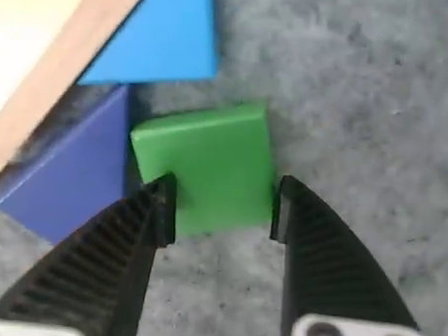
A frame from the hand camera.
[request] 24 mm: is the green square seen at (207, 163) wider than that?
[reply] yep
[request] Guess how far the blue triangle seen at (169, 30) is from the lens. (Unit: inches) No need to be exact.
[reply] about 4 in
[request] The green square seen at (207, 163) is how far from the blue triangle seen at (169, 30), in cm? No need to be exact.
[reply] about 4 cm
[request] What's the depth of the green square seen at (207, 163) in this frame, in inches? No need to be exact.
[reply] about 5 in
